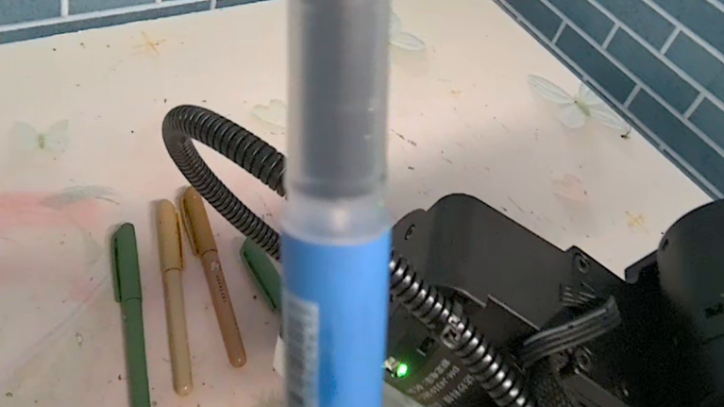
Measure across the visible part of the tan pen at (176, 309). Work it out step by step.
Physical size: about 13.3 cm
Opposite edges: (164, 200), (186, 394)
Size in pixels = sqrt((186 - 164)^2 + (394 - 200)^2) = 195 px
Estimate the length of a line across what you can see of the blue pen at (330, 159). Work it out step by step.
Physical size: about 1.0 cm
Opposite edges: (287, 158), (386, 161)
Size in pixels = sqrt((386 - 287)^2 + (161 - 158)^2) = 99 px
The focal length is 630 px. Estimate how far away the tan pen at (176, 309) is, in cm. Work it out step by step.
Depth = focal length * physical size / size in pixels = 630 * 13.3 / 195 = 43.0 cm
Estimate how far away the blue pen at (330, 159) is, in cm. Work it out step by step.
Depth = focal length * physical size / size in pixels = 630 * 1.0 / 99 = 6.4 cm
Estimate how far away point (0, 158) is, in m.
0.483
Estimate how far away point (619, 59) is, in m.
0.799
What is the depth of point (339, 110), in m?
0.062
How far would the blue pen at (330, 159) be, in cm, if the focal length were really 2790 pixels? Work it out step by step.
Depth = focal length * physical size / size in pixels = 2790 * 1.0 / 99 = 28.2 cm
